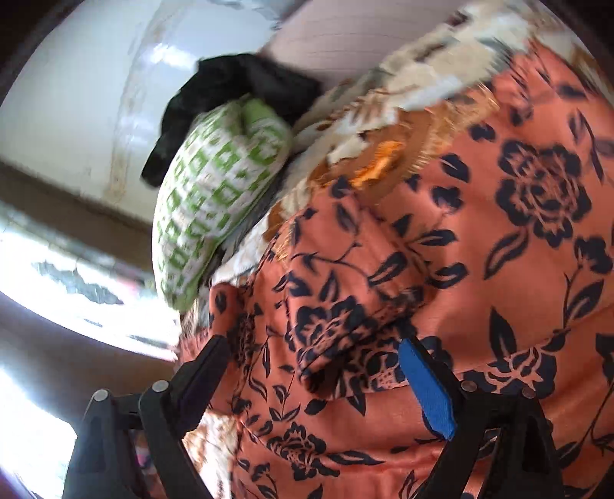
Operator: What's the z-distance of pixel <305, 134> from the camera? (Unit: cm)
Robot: The camera is 35.5 centimetres from pixel <305, 134>.
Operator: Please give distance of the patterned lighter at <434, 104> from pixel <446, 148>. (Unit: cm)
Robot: No patterned lighter in view, so I can't say.
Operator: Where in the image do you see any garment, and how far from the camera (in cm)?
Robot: <480, 269>, 9.7 centimetres
